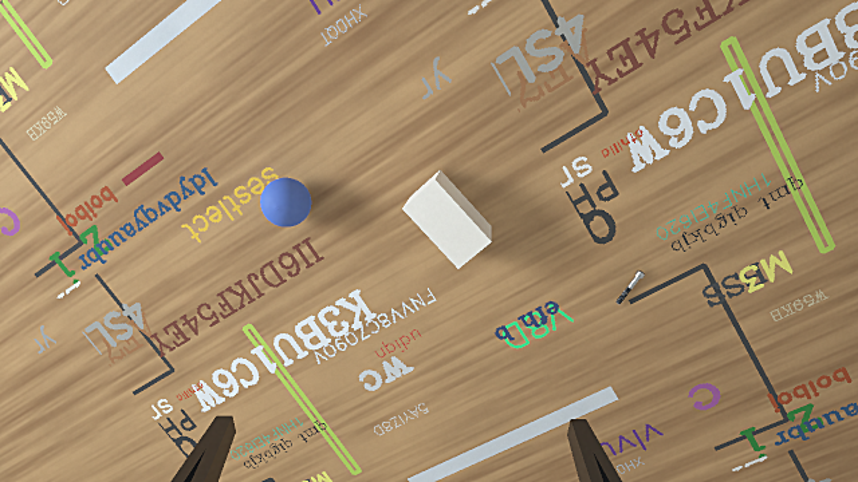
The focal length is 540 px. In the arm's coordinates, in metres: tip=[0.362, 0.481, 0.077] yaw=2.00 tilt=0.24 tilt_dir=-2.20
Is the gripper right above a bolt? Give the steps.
Bolt: pixel (630, 285)
Spot straight below the gripper: (451, 233)
Error right in the picture: about 0.095 m
Error up in the picture: about -0.031 m
Picture right, in the arm's axes = (cos(yaw), sin(yaw)) = (cos(2.00), sin(2.00)) = (-0.416, 0.909)
Picture up, in the arm's axes = (-sin(yaw), cos(yaw)) = (-0.909, -0.416)
Move = error right * picture right + error up * picture up = 0.095 * (-0.416, 0.909) + (-0.031) * (-0.909, -0.416) = (-0.011, 0.099) m
Goal = tip + move = (0.362, 0.481) + (-0.011, 0.099) = (0.351, 0.580) m
Length of the move = sqrt((-0.011)^2 + 0.099^2) = 0.100 m
Lined up (within 0.02 m)? 0.100 >= 0.02, so no
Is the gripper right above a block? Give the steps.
Block: pixel (449, 220)
Spot straight below the gripper: (451, 233)
Error right in the picture: about -0.001 m
Error up in the picture: about 0.007 m
Picture right, in the arm's axes = (cos(yaw), sin(yaw)) = (cos(2.00), sin(2.00)) = (-0.416, 0.909)
Picture up, in the arm's axes = (-sin(yaw), cos(yaw)) = (-0.909, -0.416)
Move = error right * picture right + error up * picture up = -0.001 * (-0.416, 0.909) + 0.007 * (-0.909, -0.416) = (-0.006, -0.004) m
Goal = tip + move = (0.362, 0.481) + (-0.006, -0.004) = (0.356, 0.477) m
Length of the move = sqrt((-0.006)^2 + (-0.004)^2) = 0.007 m
Lined up (within 0.02 m)? 0.007 < 0.02, so yes
